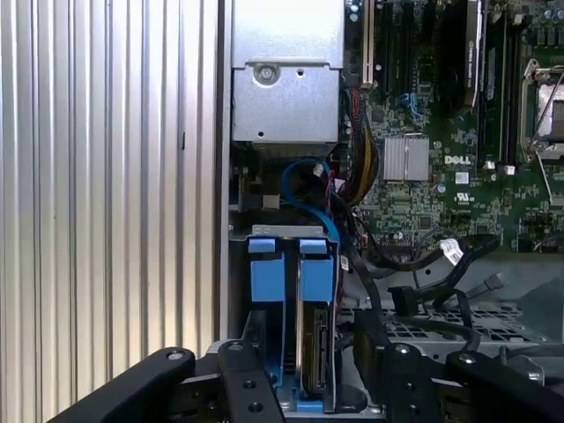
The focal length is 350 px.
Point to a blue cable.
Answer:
(304,176)

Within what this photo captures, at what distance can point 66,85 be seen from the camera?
0.371 meters

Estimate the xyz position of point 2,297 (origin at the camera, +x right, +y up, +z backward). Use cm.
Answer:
(-31.8, -9.3, -39.1)

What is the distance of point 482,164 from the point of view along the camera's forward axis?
0.341 metres

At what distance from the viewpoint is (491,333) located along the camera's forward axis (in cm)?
29.6

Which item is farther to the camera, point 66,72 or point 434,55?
point 66,72

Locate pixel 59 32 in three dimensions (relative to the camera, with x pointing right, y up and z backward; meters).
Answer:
(-0.239, 0.196, -0.368)

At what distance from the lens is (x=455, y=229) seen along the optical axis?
0.351m

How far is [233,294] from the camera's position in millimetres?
242

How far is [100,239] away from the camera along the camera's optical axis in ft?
1.245

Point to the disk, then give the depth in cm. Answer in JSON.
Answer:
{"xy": [315, 346], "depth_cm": 22.6}

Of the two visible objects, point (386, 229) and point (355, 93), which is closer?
point (355, 93)

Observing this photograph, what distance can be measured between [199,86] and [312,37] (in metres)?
0.203

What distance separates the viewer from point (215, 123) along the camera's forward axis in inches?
14.74

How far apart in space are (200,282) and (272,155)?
0.190 meters

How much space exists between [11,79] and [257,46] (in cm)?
32.9

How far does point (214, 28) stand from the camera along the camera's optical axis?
1.214ft

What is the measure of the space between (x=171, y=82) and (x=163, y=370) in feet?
1.130
